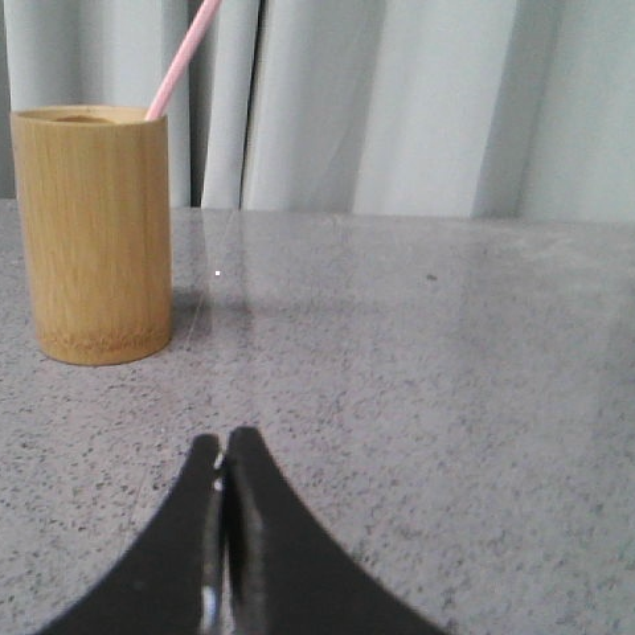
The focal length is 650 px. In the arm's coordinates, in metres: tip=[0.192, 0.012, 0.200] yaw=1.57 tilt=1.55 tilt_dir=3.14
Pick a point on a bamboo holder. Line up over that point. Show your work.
Bamboo holder: at (89, 162)
Going straight down, the gripper lands: below the picture
Error right in the picture ≈ -0.066 m
Error up in the picture ≈ 0.215 m
Picture right, in the arm's axes = (cos(yaw), sin(yaw)) = (cos(1.57), sin(1.57)) = (0.001, 1.000)
Picture up, in the arm's axes = (-sin(yaw), cos(yaw)) = (-1.000, 0.001)
Move = error right × picture right + error up × picture up = -0.066 × (0.001, 1.000) + 0.215 × (-1.000, 0.001) = (-0.215, -0.066) m
Goal = tip + move = (0.192, 0.012) + (-0.215, -0.066) = (-0.023, -0.054) m
Distance to move = √((-0.215)² + (-0.066)²) = 0.225 m
Lined up already (within 0.02 m)? 0.225 ≥ 0.02, so no
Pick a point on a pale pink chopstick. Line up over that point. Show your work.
Pale pink chopstick: at (175, 72)
Going straight down, the gripper lands: below the picture
Error right in the picture ≈ -0.025 m
Error up in the picture ≈ 0.250 m
Picture right, in the arm's axes = (cos(yaw), sin(yaw)) = (cos(1.57), sin(1.57)) = (0.001, 1.000)
Picture up, in the arm's axes = (-sin(yaw), cos(yaw)) = (-1.000, 0.001)
Move = error right × picture right + error up × picture up = -0.025 × (0.001, 1.000) + 0.250 × (-1.000, 0.001) = (-0.250, -0.025) m
Goal = tip + move = (0.192, 0.012) + (-0.250, -0.025) = (-0.058, -0.013) m
Distance to move = √((-0.250)² + (-0.025)²) = 0.251 m
Lined up already (within 0.02 m)? 0.251 ≥ 0.02, so no
